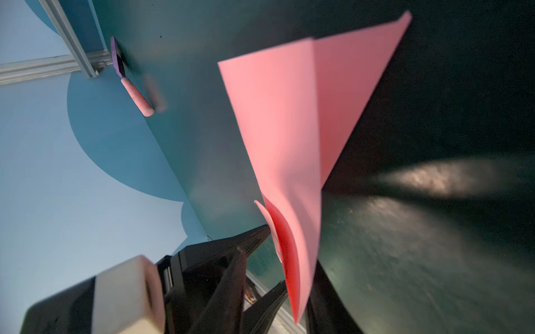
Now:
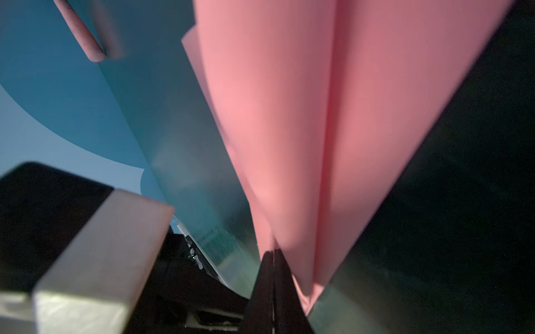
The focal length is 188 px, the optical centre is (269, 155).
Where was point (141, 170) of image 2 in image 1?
[181, 203]
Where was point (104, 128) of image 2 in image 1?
[151, 172]
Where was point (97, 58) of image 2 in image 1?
[149, 113]
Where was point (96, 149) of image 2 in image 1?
[145, 190]
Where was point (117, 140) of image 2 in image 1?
[161, 181]
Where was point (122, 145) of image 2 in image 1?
[164, 184]
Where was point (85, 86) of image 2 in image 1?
[136, 141]
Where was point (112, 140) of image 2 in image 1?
[157, 181]
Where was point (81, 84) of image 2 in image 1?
[134, 140]
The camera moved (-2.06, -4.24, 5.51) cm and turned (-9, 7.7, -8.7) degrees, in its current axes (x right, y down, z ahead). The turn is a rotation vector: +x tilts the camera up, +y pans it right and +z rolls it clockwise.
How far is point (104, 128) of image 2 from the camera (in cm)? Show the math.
Match in image 1: (151, 172)
Lens distortion: small
Corrected for the turn = (151, 172) rotated by (9, -7.7, 8.7) degrees = (112, 121)
Shift in x = 112 - 104 = 8 px, too small to triangulate
Depth by eye ≈ 57.0 cm
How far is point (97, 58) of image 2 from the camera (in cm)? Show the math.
Match in image 1: (149, 113)
Lens distortion: small, but non-square pixels can throw off triangulation
Depth by eye ≈ 32.3 cm
